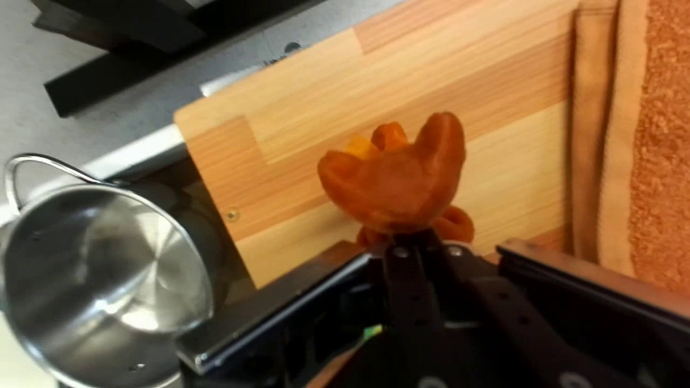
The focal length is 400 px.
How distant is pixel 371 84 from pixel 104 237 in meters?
0.206

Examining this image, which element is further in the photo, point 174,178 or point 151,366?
point 174,178

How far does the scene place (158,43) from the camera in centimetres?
65.7

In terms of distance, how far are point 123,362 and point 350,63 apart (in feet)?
0.768

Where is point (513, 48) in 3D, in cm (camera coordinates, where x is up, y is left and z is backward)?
(7.2, -8.4, -19.6)

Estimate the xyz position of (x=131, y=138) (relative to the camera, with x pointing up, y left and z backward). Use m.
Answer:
(0.116, 0.439, -0.818)

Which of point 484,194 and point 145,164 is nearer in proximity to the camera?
point 484,194

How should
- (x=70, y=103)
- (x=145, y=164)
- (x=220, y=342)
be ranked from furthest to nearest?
(x=70, y=103) → (x=145, y=164) → (x=220, y=342)

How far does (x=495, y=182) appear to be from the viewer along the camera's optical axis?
0.205 metres

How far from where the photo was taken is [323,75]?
0.205 m

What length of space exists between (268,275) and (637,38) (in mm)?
214

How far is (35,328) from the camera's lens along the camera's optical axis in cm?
24.7

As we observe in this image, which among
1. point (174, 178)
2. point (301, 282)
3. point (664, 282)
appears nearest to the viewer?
point (301, 282)

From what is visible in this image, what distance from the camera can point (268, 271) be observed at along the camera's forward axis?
0.220 m

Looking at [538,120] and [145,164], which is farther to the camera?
[145,164]

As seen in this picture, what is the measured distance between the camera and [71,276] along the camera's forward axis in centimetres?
26.5

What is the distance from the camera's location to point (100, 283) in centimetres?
27.6

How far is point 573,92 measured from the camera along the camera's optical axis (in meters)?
0.196

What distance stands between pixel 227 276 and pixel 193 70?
0.659m

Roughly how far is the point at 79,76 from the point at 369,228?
861 millimetres

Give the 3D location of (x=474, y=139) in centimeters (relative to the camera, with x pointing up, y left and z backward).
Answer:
(2.8, -6.7, -20.3)

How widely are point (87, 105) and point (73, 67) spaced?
0.088 metres

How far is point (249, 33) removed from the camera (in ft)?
2.542
